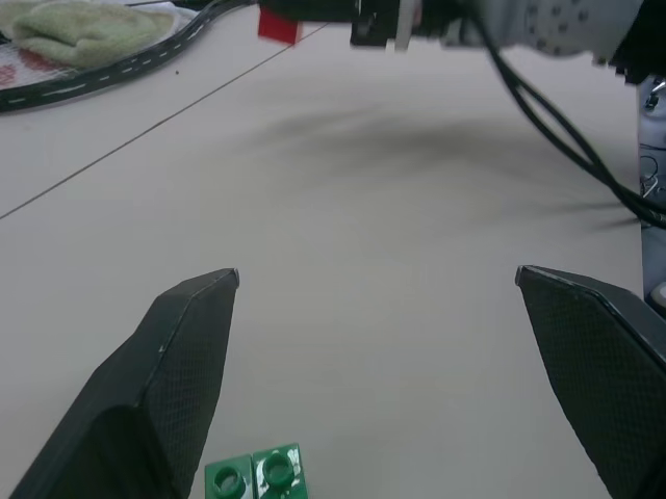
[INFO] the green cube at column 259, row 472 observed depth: 14.3 cm
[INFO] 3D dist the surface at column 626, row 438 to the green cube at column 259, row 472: 11.7 cm
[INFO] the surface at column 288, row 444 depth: 15.2 cm
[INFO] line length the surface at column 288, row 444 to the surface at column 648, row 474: 11.7 cm
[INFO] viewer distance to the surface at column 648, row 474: 6.1 cm
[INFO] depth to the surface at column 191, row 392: 7.1 cm
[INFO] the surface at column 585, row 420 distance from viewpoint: 7.6 cm
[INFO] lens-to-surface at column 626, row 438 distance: 6.5 cm
